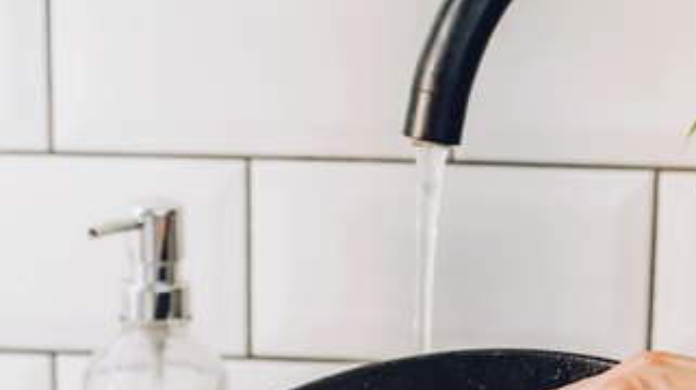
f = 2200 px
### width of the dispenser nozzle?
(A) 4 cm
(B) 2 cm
(A)

